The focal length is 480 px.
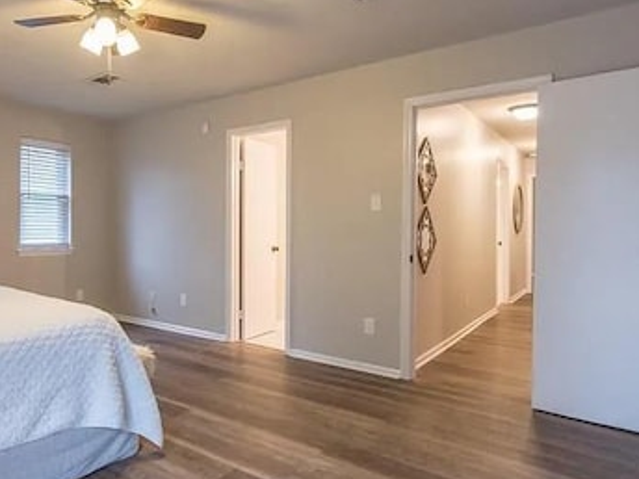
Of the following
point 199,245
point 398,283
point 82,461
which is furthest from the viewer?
point 199,245

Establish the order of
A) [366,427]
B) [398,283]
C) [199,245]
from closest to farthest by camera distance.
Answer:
[366,427]
[398,283]
[199,245]

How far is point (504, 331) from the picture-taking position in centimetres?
577

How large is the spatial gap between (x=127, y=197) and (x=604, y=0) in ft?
14.8

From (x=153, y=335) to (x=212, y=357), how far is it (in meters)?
1.07

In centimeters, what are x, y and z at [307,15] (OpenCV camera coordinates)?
(-9, -133, 287)

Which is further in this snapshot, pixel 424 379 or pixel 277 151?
pixel 277 151

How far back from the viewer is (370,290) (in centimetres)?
394

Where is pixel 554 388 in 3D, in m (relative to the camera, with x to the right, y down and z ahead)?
(1.38, 0.90, 3.27)

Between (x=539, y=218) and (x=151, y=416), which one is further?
(x=539, y=218)

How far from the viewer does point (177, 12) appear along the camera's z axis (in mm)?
2705

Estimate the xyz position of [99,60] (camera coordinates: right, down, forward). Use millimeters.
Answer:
(-1701, -1383, 3456)

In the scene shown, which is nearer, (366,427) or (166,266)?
(366,427)

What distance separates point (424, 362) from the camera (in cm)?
428

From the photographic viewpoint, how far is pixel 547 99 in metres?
3.25

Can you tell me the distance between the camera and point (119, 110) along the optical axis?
16.1 feet

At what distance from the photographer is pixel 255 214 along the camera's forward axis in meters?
4.85

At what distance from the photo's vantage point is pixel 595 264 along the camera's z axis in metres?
3.15

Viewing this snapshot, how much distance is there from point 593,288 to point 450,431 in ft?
3.88

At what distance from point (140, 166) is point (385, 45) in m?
3.05

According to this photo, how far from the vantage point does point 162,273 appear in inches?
199

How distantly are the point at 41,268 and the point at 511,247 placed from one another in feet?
22.2

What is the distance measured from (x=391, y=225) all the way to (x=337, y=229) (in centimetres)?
46
